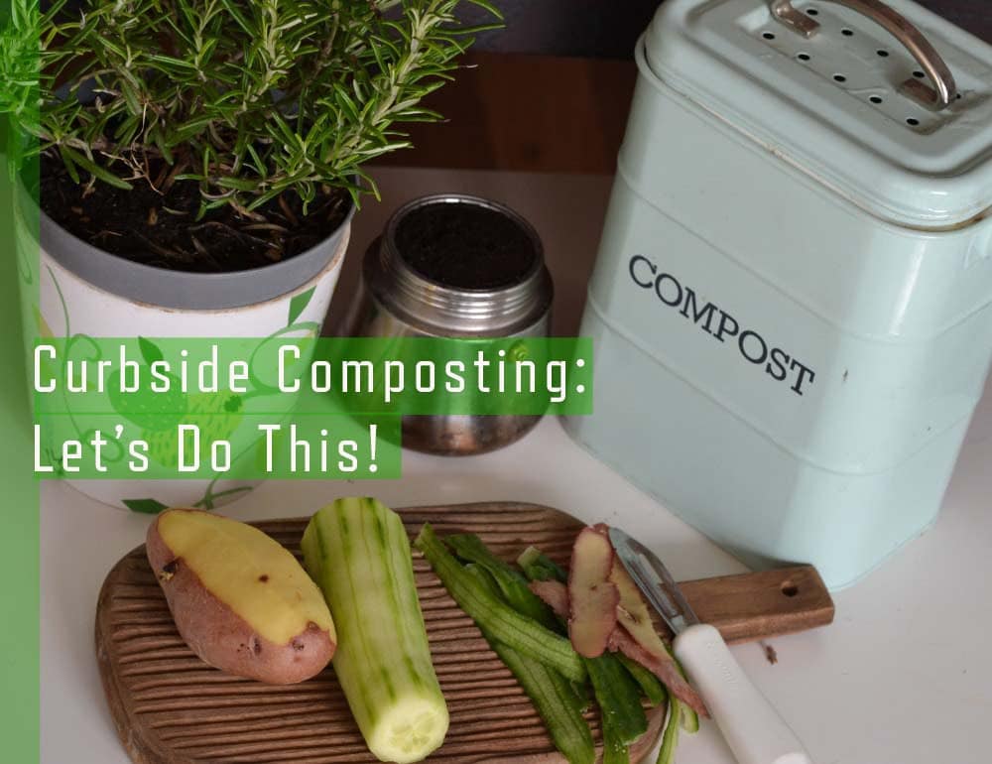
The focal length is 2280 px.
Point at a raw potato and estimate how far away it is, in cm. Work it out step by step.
Position in the image: (241, 598)
Edges: (156, 521), (320, 670)
Span in pixels = sqrt((320 - 156)^2 + (670 - 521)^2) = 222 px
True span: about 10.2 cm
Depth = focal length * true span / span in pixels = 2280 * 10.2 / 222 = 104.8 cm
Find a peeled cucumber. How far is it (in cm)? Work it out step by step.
Position in the image: (378, 627)
Edges: (342, 500), (414, 760)
Span in pixels = sqrt((414 - 342)^2 + (760 - 500)^2) = 270 px
True span: about 12.5 cm
Depth = focal length * true span / span in pixels = 2280 * 12.5 / 270 = 105.6 cm
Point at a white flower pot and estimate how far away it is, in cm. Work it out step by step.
Position in the image: (168, 313)
Edges: (25, 316), (322, 321)
Span in pixels = sqrt((322 - 25)^2 + (321 - 316)^2) = 297 px
True span: about 13.8 cm
Depth = focal length * true span / span in pixels = 2280 * 13.8 / 297 = 105.9 cm
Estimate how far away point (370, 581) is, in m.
1.07
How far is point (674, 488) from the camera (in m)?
1.19
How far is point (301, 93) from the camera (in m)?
1.05
